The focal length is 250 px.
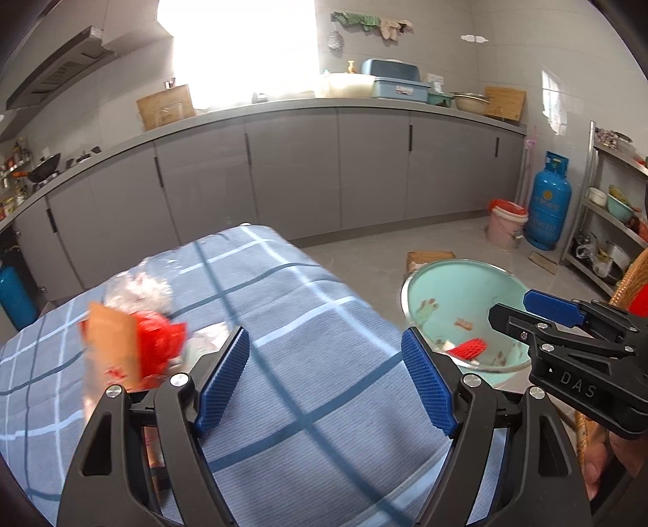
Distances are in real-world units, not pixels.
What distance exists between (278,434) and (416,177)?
4.616ft

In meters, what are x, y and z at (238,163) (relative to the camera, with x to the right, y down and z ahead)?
(-0.378, -0.456, 0.995)

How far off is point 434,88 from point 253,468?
5.966 feet

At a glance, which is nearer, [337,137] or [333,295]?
[333,295]

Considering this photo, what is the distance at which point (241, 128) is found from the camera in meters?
0.912

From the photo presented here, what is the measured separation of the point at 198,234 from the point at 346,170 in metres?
0.794

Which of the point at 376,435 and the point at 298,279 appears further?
the point at 298,279

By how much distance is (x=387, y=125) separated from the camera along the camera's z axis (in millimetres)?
1078

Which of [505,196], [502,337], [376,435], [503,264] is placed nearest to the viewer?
[376,435]

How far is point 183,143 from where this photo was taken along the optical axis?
861mm

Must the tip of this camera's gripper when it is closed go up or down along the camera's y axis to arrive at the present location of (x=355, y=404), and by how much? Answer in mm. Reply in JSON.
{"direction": "down", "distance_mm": 83}

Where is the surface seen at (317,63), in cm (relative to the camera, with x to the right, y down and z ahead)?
(-4.3, -131.8, 123.5)

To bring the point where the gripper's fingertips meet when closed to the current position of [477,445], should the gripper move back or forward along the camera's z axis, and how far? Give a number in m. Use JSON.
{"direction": "back", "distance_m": 0.088}

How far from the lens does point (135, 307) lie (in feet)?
0.798

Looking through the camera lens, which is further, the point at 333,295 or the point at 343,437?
the point at 333,295

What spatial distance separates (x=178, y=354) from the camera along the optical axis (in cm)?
18.3

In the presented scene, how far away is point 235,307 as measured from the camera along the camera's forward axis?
0.298 m

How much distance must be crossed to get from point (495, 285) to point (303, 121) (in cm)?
99.5

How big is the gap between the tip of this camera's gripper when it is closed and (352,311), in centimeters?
15.5

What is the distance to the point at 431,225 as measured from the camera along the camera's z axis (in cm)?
152.1

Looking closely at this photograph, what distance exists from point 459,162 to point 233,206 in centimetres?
133.8

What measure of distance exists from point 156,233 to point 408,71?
1.795 m

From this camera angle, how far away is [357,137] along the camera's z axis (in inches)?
42.55

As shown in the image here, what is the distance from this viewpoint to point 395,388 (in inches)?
7.63

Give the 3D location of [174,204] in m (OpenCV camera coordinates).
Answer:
(-0.697, -0.288, 0.991)

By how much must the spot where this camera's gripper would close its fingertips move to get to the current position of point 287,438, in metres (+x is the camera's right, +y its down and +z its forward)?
(-0.029, 0.104, 0.036)

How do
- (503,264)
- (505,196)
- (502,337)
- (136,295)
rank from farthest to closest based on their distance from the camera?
(505,196)
(503,264)
(502,337)
(136,295)
